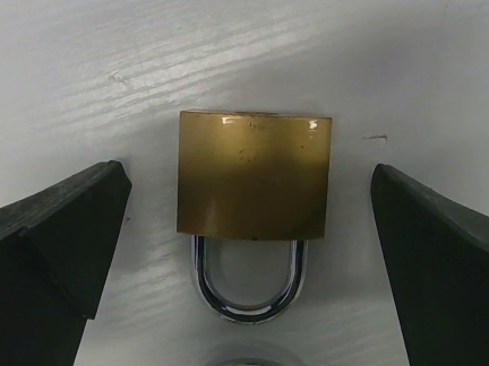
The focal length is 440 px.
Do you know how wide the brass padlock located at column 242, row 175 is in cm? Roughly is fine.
Around 5 cm.
